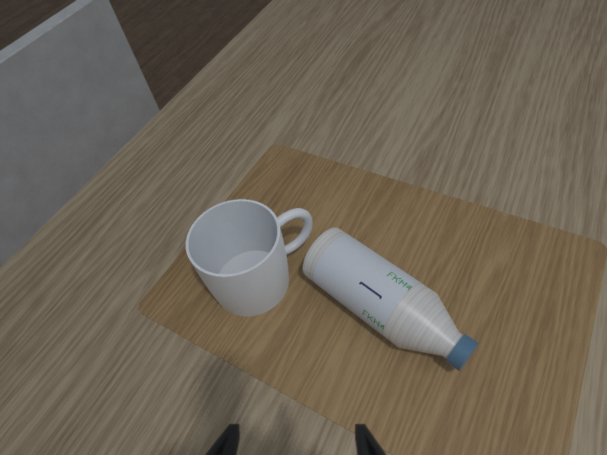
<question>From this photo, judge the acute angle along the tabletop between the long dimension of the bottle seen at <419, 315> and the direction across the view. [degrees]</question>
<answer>44</answer>
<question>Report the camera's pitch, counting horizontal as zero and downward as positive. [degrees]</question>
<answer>52</answer>
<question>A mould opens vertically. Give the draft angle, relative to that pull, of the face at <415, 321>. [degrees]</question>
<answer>52</answer>
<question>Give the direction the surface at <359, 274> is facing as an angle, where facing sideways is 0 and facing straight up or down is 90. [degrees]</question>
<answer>72</answer>
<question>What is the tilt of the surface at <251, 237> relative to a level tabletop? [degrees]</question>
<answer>86</answer>
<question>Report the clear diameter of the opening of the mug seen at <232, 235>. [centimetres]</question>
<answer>8.7</answer>
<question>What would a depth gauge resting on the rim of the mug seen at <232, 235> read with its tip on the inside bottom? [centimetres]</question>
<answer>8.4</answer>
